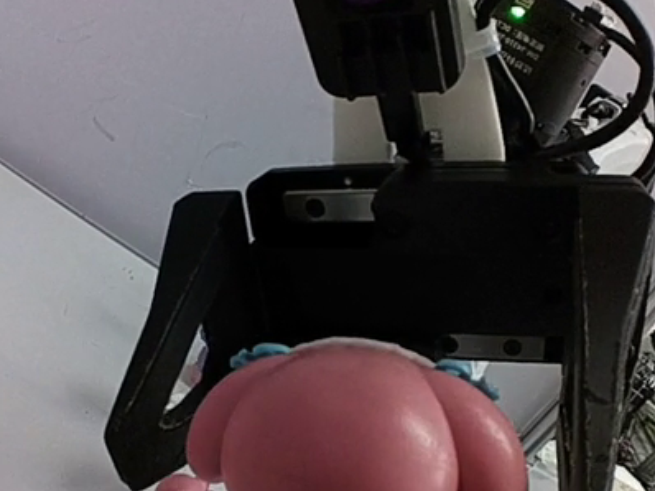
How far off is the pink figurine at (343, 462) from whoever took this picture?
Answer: 74 mm
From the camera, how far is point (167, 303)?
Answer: 132 mm
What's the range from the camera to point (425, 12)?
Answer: 125 mm
